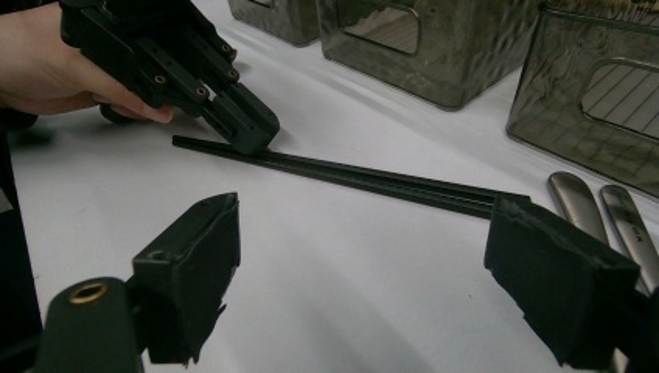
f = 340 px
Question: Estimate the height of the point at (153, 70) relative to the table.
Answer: The point at (153, 70) is 0.066 meters above the table.

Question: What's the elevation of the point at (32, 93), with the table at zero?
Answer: Measured up from the table, the point at (32, 93) is at 0.056 meters.

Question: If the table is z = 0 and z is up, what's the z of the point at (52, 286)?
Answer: Measured up from the table, the point at (52, 286) is at 0.000 meters.

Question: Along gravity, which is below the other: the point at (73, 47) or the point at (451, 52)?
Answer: The one that's lower is the point at (451, 52).

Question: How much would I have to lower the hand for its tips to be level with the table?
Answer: The fingertips are 0.059 meters off the table.

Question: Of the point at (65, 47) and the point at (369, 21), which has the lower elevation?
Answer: Of the point at (65, 47) and the point at (369, 21), the point at (369, 21) is lower.

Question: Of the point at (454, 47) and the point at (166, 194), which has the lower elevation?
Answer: The one that's lower is the point at (166, 194).

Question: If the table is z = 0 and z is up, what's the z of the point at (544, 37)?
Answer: Relative to the table, the height of the point at (544, 37) is 0.062 meters.

